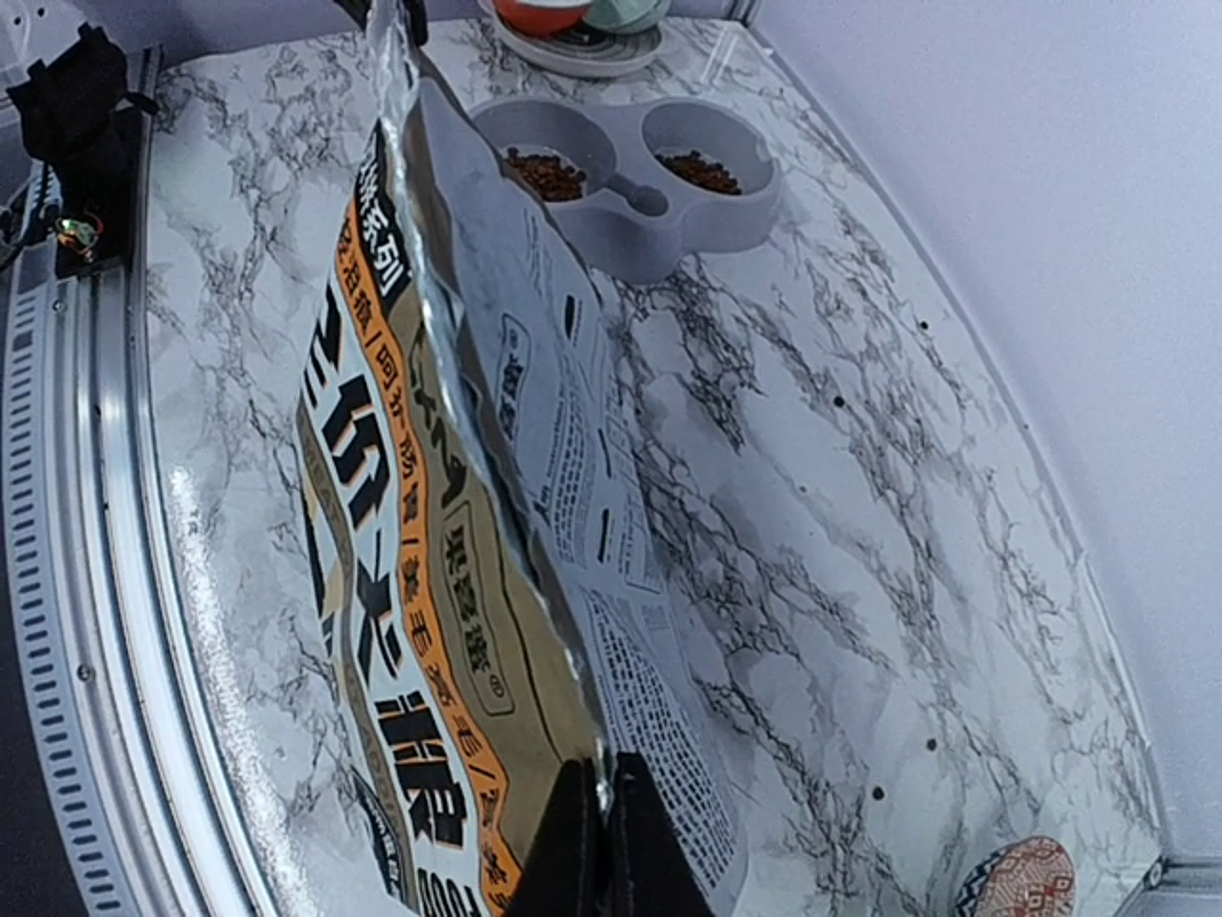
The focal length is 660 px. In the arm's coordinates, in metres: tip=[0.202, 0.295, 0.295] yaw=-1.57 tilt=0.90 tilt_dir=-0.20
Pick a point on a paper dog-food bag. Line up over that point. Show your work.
Paper dog-food bag: at (493, 610)
Going straight down, the gripper lands at: (475, 747)
Gap right in the image ≈ -0.016 m (measured parallel to the ground, though from here the point appears right of the landing spot)
Gap up in the image ≈ 0.030 m
Image right, in the arm's axes = (cos(yaw), sin(yaw)) = (cos(-1.57), sin(-1.57)) = (0.001, -1.000)
Image up, in the arm's axes = (-sin(yaw), cos(yaw)) = (1.000, 0.001)
Move = gap right · image right + gap up · image up = -0.016 · (0.001, -1.000) + 0.030 · (1.000, 0.001) = (0.030, 0.016) m
Goal = tip + move = (0.202, 0.295) + (0.030, 0.016) = (0.232, 0.311) m
Distance to move = √(0.030² + 0.016²) = 0.034 m
Lined up already (within 0.02 m)? 0.034 ≥ 0.02, so no
